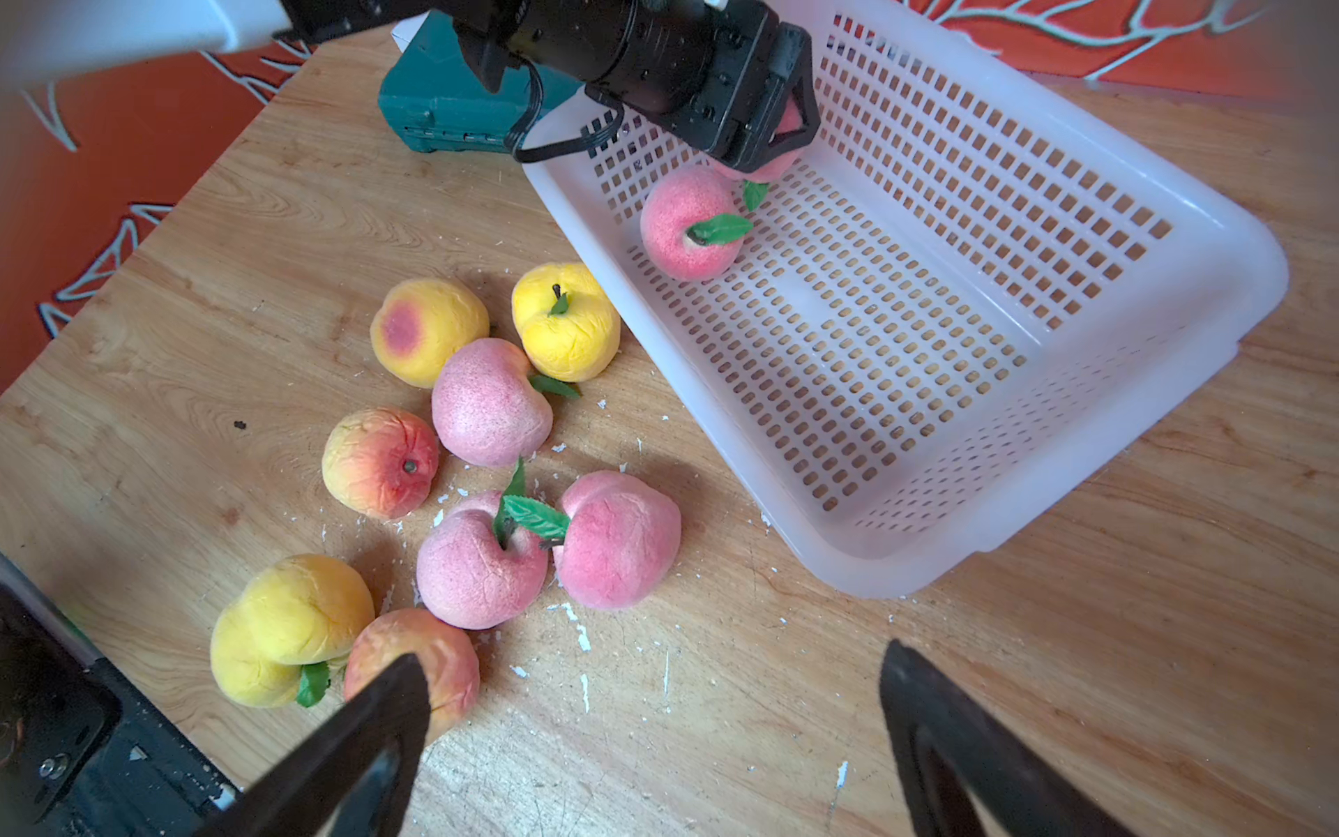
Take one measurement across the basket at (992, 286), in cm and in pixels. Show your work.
Actual size ≈ 26.6 cm
Edge pixels: (689, 409), (1095, 118)
Size in pixels = sqrt((1095 - 689)^2 + (409 - 118)^2) = 500 px
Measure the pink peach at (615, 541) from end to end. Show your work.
Actual size ≈ 6.3 cm
Edge pixels: (566, 535), (677, 549)
Size in pixels = sqrt((677 - 566)^2 + (549 - 535)^2) = 112 px
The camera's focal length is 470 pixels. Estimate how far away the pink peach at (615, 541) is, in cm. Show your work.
Depth = focal length * actual size / size in pixels = 470 * 6.3 / 112 = 26.4 cm
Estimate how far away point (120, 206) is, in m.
0.54
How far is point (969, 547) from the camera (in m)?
0.19
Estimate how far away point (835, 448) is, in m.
0.31
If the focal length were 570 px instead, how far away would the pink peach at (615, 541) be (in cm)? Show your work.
Depth = focal length * actual size / size in pixels = 570 * 6.3 / 112 = 32.1 cm
